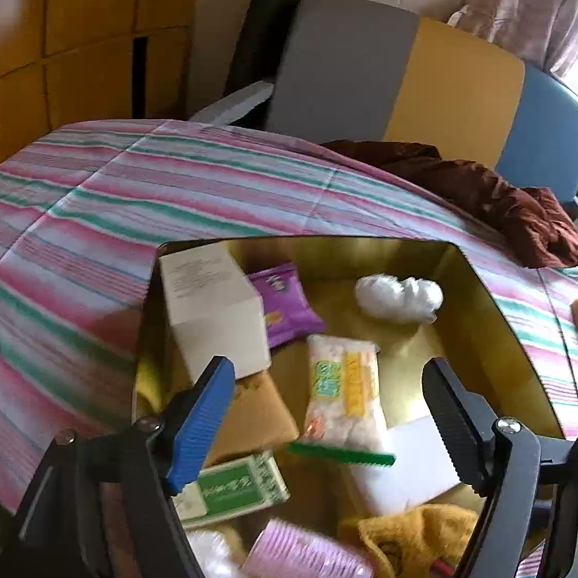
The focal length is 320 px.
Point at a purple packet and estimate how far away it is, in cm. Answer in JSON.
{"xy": [290, 318], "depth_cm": 23.3}
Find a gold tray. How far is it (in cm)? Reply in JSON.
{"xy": [472, 334], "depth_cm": 27.1}
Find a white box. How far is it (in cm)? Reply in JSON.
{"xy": [214, 305], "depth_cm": 15.7}
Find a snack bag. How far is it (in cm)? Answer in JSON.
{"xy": [344, 427], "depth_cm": 16.7}
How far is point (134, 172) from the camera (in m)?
0.36
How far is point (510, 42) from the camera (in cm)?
74.3
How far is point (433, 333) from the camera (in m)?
0.28
